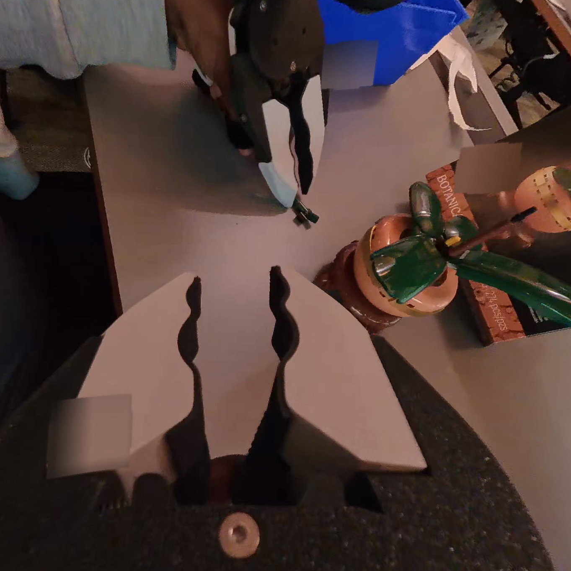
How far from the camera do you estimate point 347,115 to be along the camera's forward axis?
0.436 meters

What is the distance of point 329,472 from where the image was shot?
2.56 inches

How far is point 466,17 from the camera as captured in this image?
17.58 inches

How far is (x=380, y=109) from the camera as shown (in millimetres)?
481

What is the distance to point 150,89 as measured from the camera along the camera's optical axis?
0.947ft

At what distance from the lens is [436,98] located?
1.921ft

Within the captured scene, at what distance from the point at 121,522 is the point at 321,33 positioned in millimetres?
310

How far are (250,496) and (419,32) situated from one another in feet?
1.653

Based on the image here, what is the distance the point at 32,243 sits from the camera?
285 mm

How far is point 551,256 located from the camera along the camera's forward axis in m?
0.332

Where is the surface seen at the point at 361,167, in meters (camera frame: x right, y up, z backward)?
(0.081, 0.132, -0.405)

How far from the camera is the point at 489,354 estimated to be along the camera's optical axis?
39.0 cm

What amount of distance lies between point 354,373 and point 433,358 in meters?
0.289

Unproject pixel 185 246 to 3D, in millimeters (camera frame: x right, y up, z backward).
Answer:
(-76, 29, -247)

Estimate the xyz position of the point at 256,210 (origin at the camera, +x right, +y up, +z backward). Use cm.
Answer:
(-2.8, 6.5, -29.8)

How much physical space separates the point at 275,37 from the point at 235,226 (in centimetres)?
12.8
